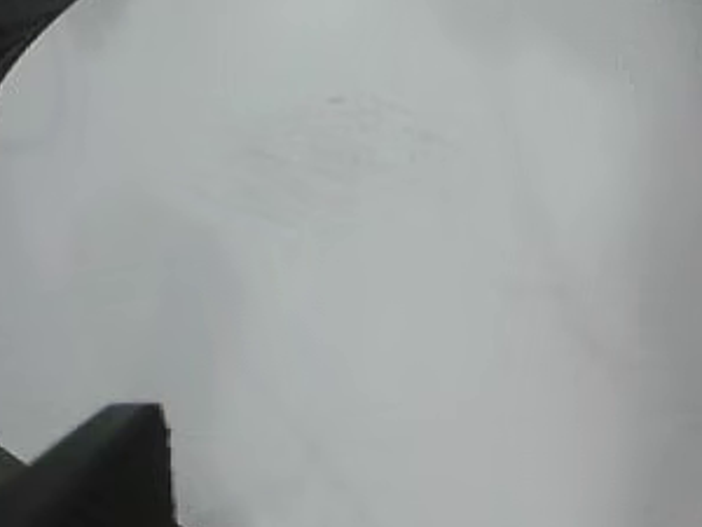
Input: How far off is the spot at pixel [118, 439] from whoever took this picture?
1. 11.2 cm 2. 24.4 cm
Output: 1.
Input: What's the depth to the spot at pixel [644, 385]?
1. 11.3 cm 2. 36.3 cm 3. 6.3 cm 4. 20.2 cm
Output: 2.
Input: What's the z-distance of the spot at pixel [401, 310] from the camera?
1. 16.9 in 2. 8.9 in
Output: 1.
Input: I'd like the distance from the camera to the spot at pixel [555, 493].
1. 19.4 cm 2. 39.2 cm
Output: 2.
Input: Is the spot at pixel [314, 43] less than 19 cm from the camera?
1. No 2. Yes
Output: 1.
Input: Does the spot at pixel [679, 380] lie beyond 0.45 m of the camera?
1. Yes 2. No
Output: 2.
